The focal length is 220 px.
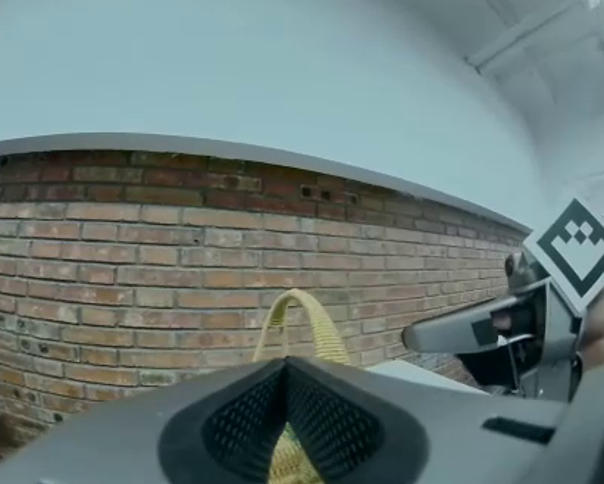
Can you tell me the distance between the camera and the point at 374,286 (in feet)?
2.661

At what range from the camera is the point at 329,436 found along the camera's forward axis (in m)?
0.070

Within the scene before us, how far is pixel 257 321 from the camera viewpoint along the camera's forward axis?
628mm

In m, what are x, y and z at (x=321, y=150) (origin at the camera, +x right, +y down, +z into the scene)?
(0.057, -0.264, 0.621)

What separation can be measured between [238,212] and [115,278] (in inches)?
15.92

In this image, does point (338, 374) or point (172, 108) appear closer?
point (338, 374)

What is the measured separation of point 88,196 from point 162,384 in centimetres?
58.7

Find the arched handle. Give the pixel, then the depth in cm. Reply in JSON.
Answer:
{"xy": [325, 333], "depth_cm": 15.3}

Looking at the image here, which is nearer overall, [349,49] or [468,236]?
[349,49]

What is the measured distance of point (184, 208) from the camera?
1.919 ft

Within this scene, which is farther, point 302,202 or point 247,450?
point 302,202

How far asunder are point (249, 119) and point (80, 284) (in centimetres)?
65.7

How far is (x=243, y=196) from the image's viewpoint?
25.92 inches

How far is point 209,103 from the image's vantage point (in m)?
0.504

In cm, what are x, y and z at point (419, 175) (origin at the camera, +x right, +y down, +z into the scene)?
(45.0, -25.3, 79.1)

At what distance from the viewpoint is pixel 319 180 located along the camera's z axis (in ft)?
2.530

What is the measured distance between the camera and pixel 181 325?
0.541m

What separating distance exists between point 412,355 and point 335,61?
4.029ft
